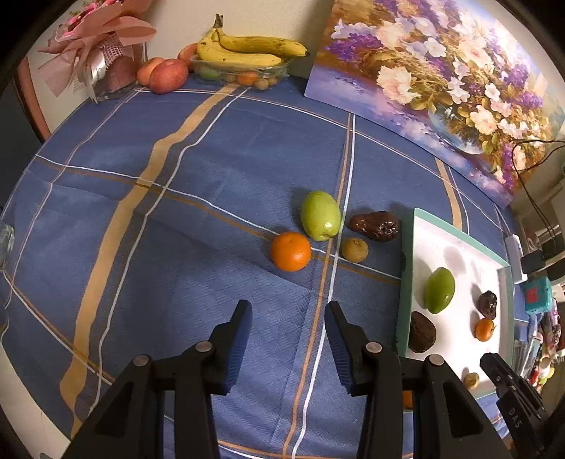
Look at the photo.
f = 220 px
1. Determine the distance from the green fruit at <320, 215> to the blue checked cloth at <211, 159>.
Roughly 5.7 inches.
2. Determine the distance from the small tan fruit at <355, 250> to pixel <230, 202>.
Roughly 5.2 inches.
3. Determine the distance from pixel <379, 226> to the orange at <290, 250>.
Roughly 4.1 inches.
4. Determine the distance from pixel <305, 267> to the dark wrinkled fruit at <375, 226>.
Roughly 3.4 inches.
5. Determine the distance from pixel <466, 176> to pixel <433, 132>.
Roughly 5.5 inches.
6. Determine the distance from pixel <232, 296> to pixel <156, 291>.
Roughly 2.8 inches.
